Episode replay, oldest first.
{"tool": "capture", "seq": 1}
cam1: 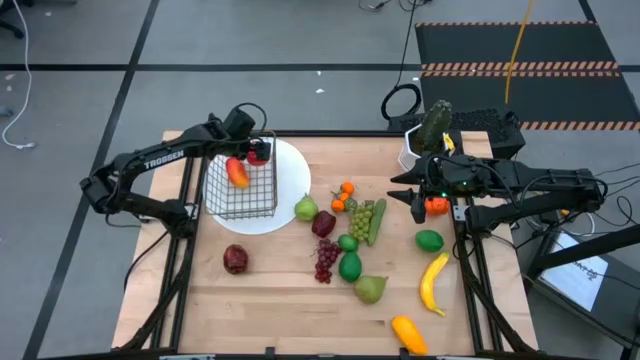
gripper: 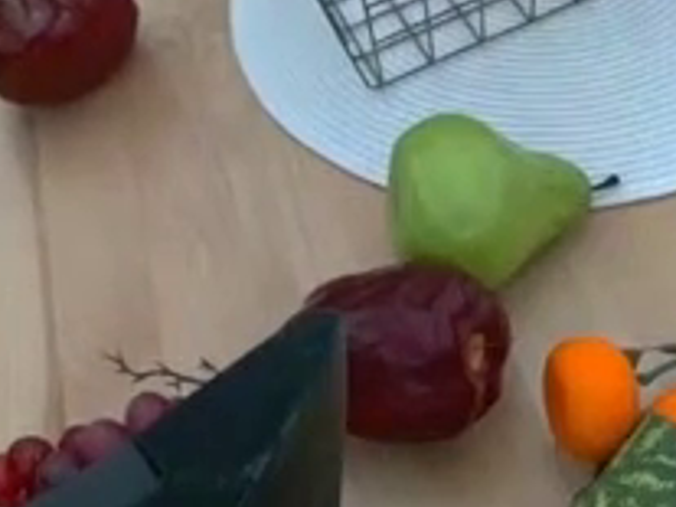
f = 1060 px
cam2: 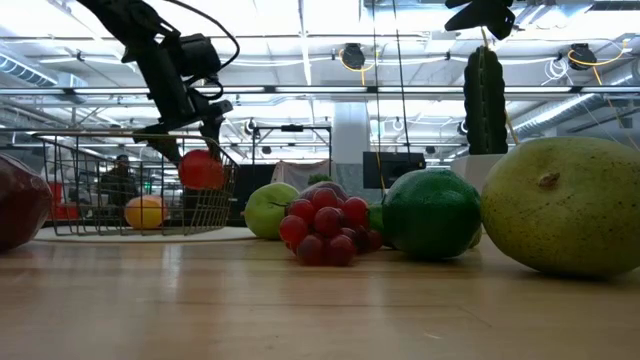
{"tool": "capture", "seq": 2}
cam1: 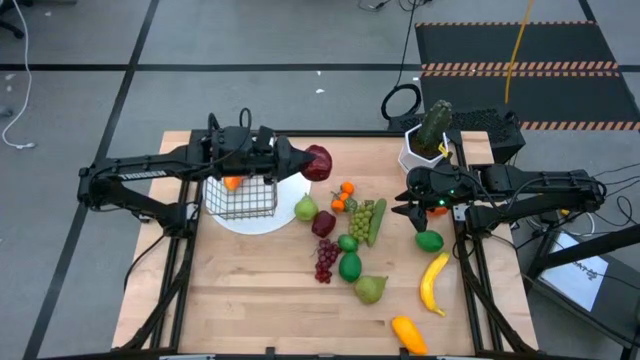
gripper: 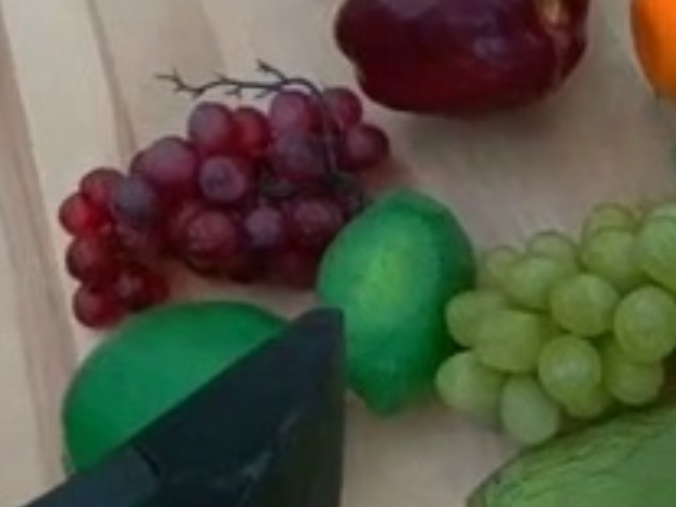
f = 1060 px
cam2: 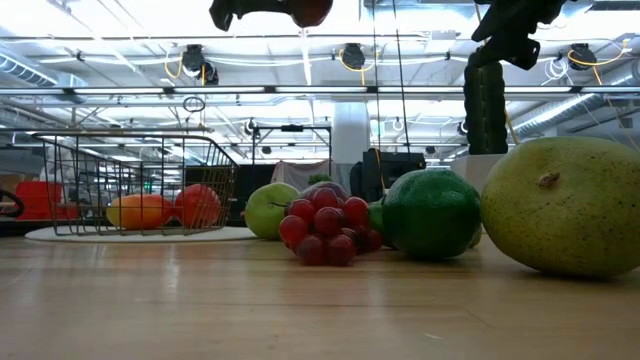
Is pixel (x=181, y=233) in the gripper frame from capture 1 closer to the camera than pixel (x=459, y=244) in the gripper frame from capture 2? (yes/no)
No.
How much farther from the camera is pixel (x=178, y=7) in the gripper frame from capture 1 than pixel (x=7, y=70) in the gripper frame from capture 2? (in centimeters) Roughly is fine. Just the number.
12
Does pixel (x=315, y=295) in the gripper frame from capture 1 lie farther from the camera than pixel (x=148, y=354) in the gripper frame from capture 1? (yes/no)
No.
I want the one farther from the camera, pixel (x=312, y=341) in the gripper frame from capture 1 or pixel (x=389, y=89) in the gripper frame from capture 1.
pixel (x=389, y=89) in the gripper frame from capture 1
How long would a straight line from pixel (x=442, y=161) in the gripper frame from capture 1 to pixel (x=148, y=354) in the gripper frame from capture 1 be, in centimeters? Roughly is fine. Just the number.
16
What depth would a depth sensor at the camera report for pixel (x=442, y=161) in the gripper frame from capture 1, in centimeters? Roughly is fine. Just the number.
41
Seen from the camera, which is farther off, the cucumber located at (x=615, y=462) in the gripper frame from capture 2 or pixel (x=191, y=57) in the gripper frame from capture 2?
pixel (x=191, y=57) in the gripper frame from capture 2
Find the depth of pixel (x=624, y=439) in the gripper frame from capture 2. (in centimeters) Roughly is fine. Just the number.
29
